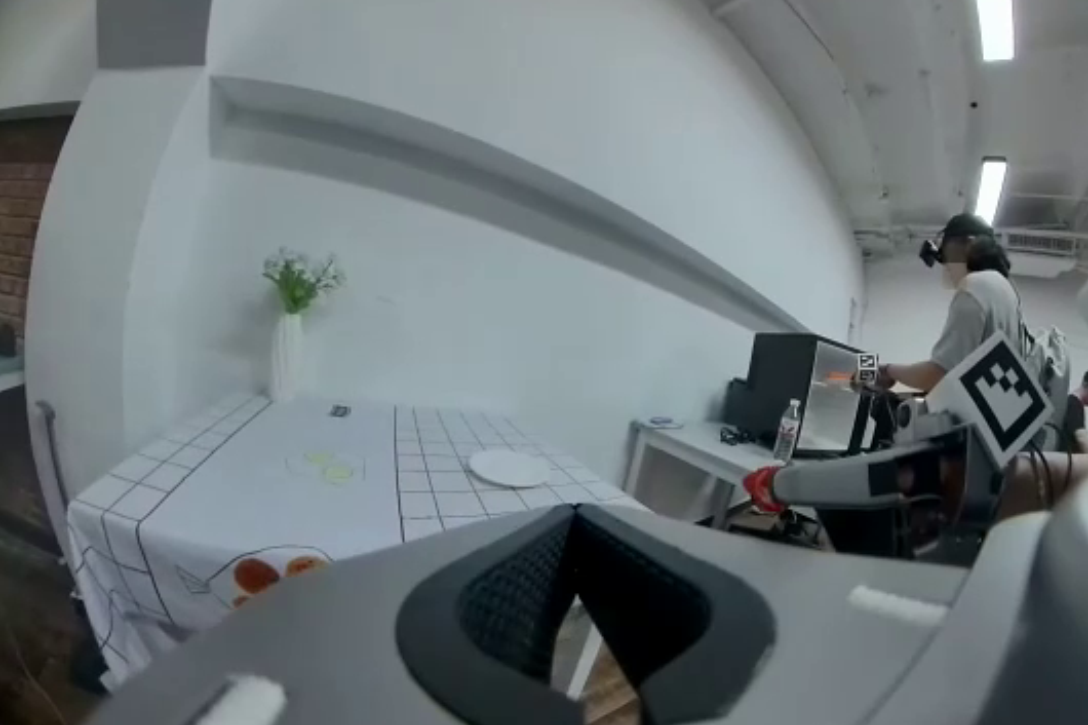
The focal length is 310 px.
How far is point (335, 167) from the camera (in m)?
0.561
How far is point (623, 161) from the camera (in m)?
0.854
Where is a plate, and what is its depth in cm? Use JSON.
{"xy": [510, 471], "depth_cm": 53.2}
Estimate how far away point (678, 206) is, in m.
1.010
